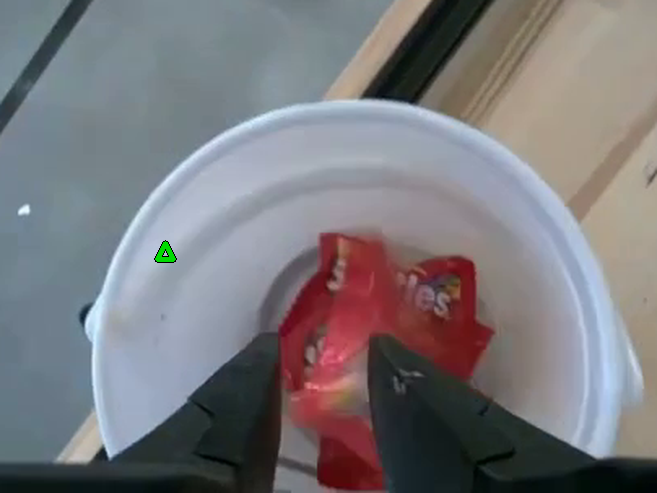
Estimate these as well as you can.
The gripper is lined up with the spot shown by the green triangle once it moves 5 centimeters to the left and 0 centimeters up.
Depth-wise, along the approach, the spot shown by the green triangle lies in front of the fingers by 7 centimeters.
